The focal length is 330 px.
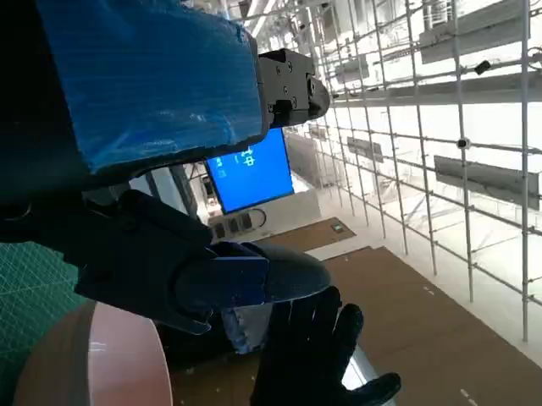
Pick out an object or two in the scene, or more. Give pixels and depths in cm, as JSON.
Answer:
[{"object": "blue screen", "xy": [251, 172], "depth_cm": 143.4}]

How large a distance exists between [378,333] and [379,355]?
219 millimetres

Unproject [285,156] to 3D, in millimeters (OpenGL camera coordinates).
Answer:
(68, 212, -1438)

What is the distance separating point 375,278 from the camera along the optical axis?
3253 mm

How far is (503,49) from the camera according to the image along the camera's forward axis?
2267 mm

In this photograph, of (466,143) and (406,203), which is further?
(406,203)

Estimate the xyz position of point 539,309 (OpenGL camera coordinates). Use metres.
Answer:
(2.100, -0.817, -2.560)

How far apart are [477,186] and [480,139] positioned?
0.435 meters

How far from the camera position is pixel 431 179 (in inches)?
135.28

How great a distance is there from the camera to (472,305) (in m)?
2.745

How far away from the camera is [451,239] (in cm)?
334.9

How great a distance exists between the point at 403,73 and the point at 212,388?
3.281 meters

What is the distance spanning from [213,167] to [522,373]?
234.1 centimetres

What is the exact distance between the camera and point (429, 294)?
9.543ft

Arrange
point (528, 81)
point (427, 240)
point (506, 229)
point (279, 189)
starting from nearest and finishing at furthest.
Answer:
point (279, 189) < point (528, 81) < point (506, 229) < point (427, 240)

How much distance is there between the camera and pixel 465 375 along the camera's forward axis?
2164 millimetres

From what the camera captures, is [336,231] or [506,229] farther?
[336,231]

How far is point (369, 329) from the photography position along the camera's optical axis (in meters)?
2.675
